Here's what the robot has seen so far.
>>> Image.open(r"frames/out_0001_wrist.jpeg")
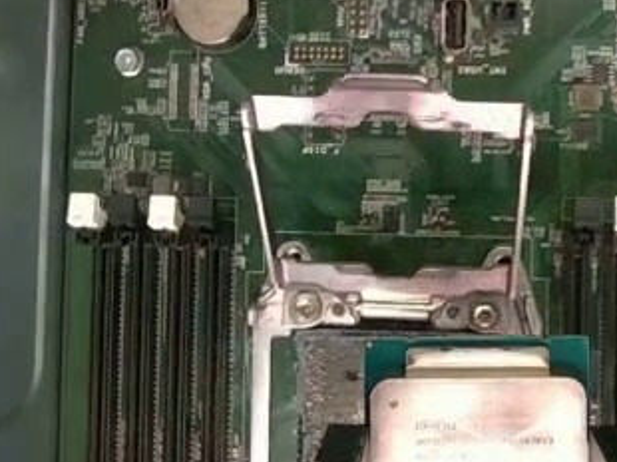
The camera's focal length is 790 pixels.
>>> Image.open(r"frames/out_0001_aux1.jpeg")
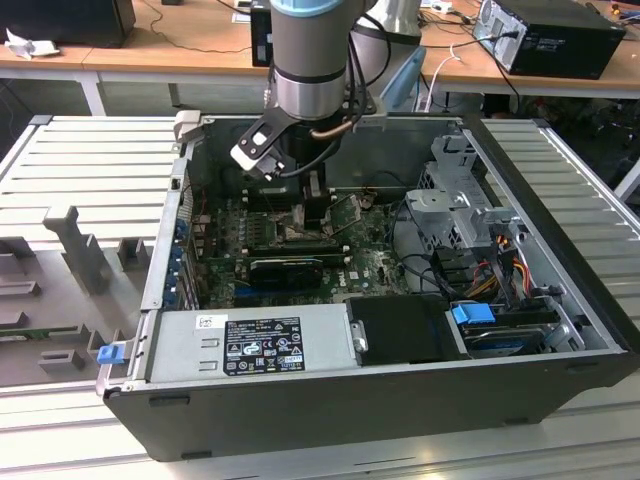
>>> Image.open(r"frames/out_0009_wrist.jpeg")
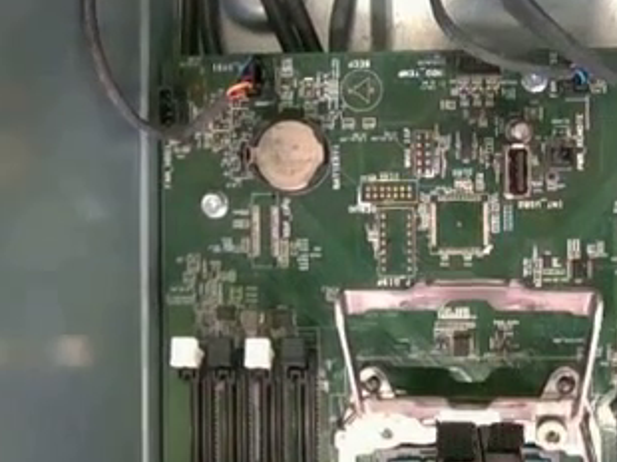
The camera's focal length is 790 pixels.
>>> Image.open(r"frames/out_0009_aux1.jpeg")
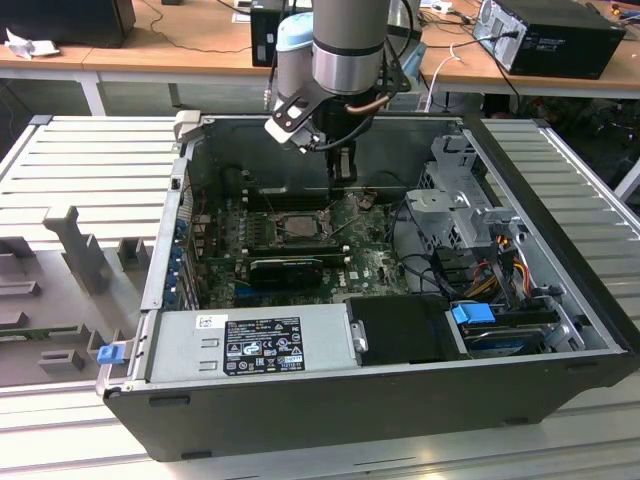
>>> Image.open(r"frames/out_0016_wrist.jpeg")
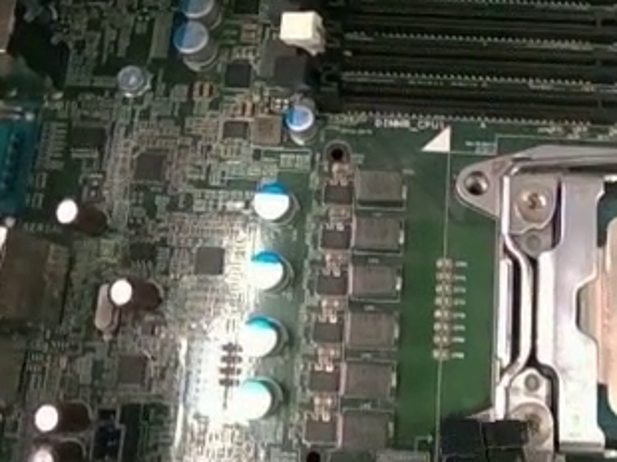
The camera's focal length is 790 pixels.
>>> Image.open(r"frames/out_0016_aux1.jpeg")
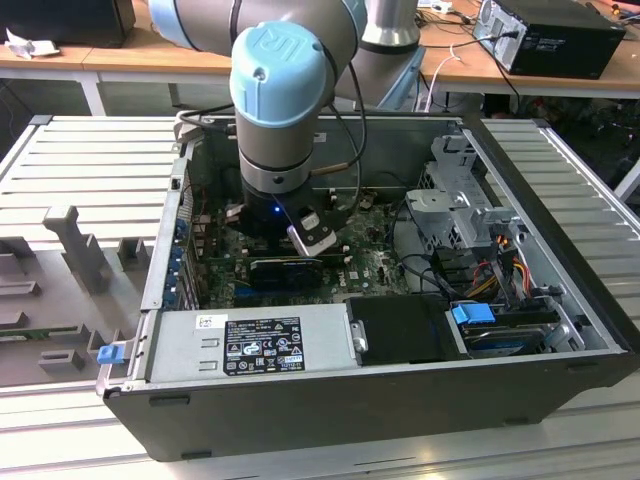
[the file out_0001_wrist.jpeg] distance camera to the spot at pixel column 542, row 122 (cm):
20.1
